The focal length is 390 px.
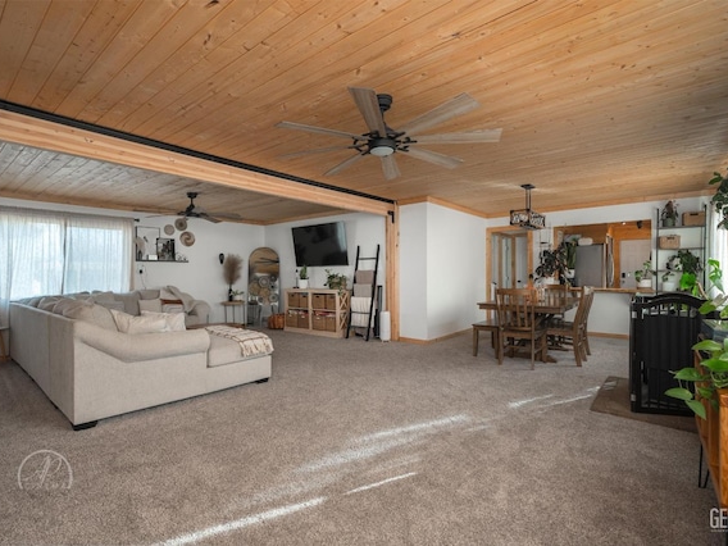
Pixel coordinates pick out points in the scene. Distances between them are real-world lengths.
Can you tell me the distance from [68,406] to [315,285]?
5.58 metres

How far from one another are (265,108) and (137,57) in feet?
3.02

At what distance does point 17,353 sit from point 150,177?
2.84 meters

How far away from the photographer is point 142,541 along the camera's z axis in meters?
1.70

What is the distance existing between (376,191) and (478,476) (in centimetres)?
457

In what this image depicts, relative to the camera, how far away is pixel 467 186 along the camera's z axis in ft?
18.8

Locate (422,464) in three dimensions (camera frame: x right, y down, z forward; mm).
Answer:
(357, 1186, 2420)

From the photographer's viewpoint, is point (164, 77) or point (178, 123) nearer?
point (164, 77)

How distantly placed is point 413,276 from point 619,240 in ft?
13.2

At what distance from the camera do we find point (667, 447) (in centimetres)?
269

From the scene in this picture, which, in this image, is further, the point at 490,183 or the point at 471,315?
the point at 471,315

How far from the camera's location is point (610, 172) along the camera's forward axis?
4.97 m

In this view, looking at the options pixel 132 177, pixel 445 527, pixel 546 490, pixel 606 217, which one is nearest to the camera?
pixel 445 527

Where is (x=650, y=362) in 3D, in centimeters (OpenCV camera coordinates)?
(237, 74, 332)

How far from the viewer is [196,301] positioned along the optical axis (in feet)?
23.3

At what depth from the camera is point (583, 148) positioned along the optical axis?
400cm

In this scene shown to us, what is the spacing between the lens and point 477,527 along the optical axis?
1.83m

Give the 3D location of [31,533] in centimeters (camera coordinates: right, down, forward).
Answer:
(-154, 121, 174)

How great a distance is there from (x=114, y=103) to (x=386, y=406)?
326cm

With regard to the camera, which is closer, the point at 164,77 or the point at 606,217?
the point at 164,77

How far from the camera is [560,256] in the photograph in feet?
23.9

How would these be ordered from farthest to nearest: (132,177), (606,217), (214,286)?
(214,286), (606,217), (132,177)

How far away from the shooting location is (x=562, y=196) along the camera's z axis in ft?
21.4
